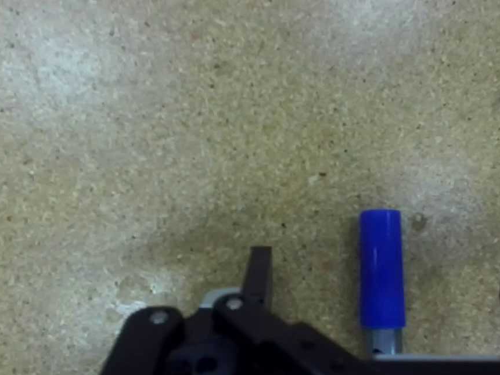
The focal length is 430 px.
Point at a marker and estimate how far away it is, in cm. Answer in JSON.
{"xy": [381, 269], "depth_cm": 16.9}
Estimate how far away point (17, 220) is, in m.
0.154
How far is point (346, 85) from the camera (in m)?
0.188
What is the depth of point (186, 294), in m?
0.162
